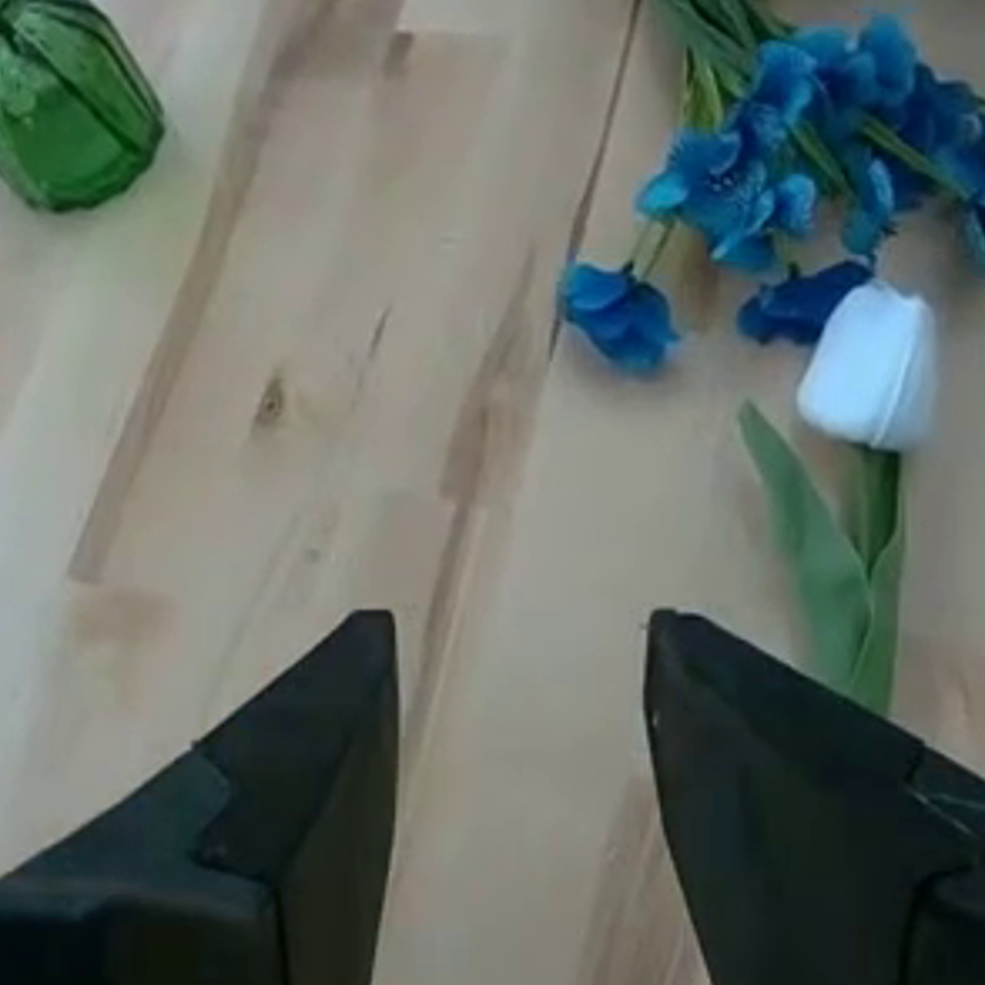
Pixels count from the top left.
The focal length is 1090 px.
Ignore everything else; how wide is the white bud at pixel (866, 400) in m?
The width across the white bud at pixel (866, 400) works out to 0.030 meters.
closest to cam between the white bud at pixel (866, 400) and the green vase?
Comparing the white bud at pixel (866, 400) with the green vase, the nearer to the camera is the white bud.
